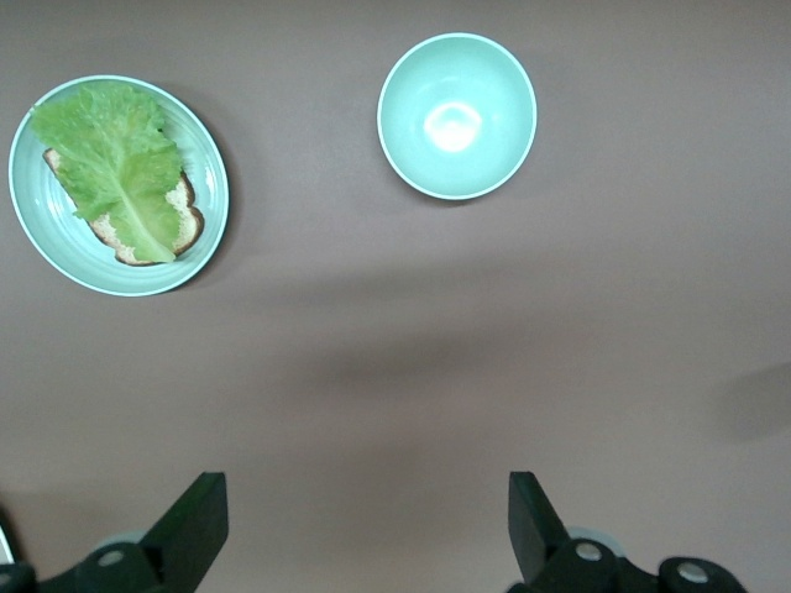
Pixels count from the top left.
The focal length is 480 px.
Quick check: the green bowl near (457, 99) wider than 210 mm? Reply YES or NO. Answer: NO.
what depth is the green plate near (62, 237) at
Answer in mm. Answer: 460 mm.
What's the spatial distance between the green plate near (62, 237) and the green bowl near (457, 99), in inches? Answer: 15.8 in.
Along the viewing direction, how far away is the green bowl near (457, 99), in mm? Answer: 440 mm.
